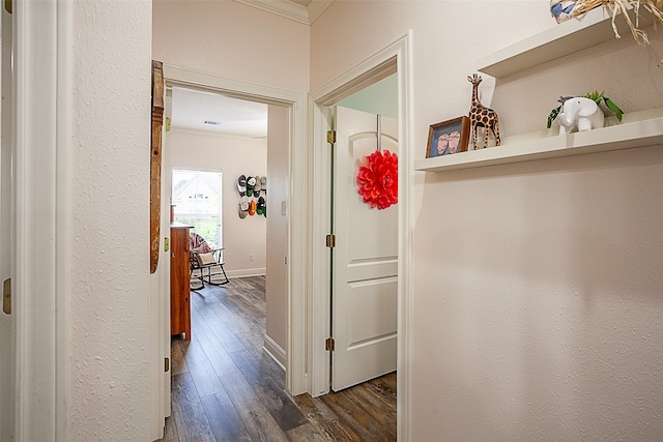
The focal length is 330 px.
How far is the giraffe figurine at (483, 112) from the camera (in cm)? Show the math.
Edges: (478, 74), (485, 148)
Actual size ≈ 24.5 cm
Size in pixels = √((485 − 478)² + (148 − 74)²) = 74 px
Depth = focal length × actual size / size in pixels = 330 × 24.5 / 74 = 109.3 cm
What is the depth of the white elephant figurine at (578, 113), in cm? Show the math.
Edges: (557, 116), (604, 116)
Actual size ≈ 11.8 cm
Size in pixels = 604 − 557 = 47 px
Depth = focal length × actual size / size in pixels = 330 × 11.8 / 47 = 82.9 cm
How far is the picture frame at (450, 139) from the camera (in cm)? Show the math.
Edges: (427, 136), (469, 136)
Actual size ≈ 15.5 cm
Size in pixels = 469 − 427 = 42 px
Depth = focal length × actual size / size in pixels = 330 × 15.5 / 42 = 121.8 cm
